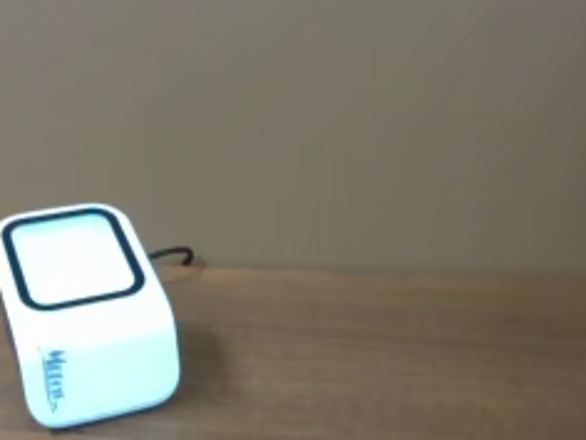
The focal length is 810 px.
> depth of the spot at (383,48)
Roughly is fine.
23 in
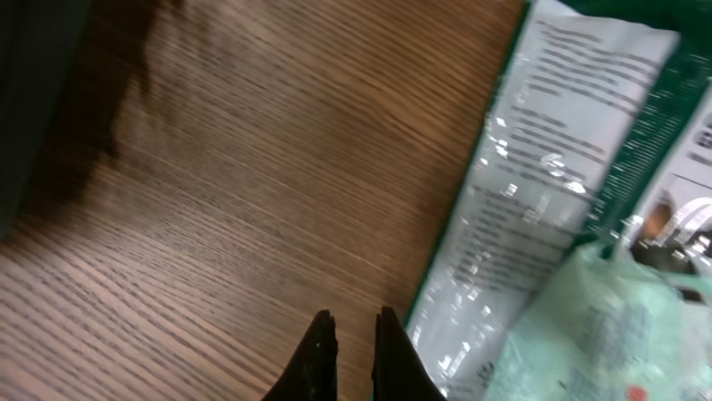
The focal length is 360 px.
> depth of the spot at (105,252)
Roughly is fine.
7 in
